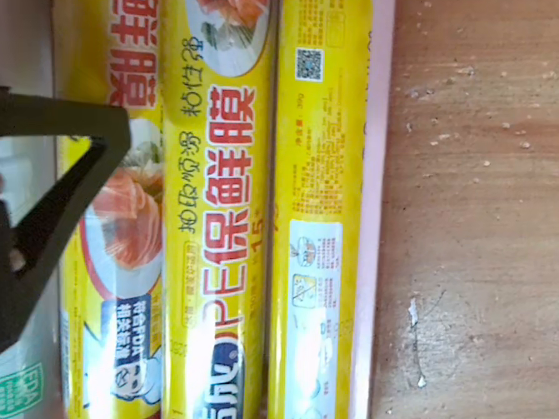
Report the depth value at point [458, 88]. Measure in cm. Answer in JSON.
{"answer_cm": 23.2}
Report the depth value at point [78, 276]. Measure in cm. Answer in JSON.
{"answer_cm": 25.6}
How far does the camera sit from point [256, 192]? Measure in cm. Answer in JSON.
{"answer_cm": 24.2}
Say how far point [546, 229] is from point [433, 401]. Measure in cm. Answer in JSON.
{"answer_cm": 9.6}
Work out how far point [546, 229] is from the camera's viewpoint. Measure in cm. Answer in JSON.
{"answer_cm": 23.3}
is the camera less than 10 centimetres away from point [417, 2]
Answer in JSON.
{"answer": false}
